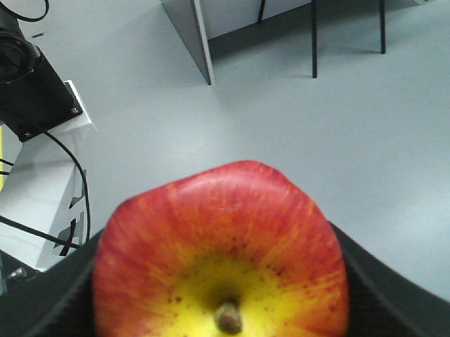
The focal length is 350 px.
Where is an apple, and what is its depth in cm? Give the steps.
Location: (223, 225)
Opposite edges: (98, 248), (340, 248)
Size in pixels = 340 − 98 = 242 px
Real size ≈ 6.4 cm
Distance = focal length × real size / size in pixels = 350 × 6.4 / 242 = 9.3 cm
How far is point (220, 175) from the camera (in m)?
0.095
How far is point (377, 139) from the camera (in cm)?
135.9
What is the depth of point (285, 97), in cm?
154.4
